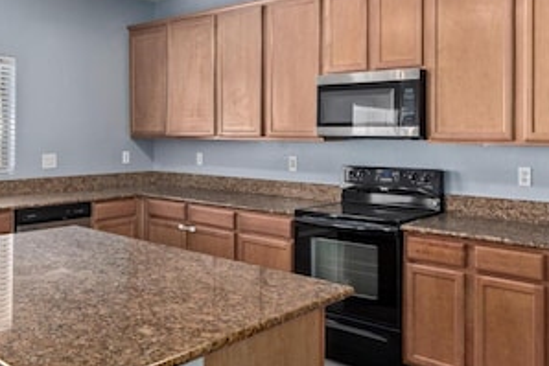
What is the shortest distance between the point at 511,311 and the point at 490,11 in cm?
162

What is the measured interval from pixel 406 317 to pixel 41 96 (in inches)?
133

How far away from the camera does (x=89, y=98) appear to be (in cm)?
513

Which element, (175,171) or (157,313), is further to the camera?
(175,171)

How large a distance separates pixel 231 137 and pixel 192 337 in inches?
125

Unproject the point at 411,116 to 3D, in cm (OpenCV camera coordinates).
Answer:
(83, -41, 354)

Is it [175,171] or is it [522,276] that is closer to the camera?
[522,276]

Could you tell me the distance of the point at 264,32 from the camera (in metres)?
4.31

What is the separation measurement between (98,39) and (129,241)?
303 centimetres

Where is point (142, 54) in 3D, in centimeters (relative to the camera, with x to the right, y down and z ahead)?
(-123, -121, 526)

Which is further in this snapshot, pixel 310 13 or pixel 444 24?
pixel 310 13

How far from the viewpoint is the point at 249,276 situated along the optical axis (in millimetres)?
2147

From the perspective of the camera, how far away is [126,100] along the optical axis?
5423mm

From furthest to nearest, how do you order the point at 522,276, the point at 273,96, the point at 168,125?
the point at 168,125 → the point at 273,96 → the point at 522,276

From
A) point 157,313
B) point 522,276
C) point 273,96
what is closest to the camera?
point 157,313

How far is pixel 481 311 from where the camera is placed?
3.14 m

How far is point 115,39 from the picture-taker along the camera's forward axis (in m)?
5.27

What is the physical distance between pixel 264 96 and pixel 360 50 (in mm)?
902

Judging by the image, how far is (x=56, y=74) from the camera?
4862 mm

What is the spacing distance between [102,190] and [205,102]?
128cm

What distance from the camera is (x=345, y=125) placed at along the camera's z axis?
152 inches

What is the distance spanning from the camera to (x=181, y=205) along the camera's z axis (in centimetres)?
459

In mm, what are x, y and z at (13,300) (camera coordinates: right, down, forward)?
(-815, 362, 1817)
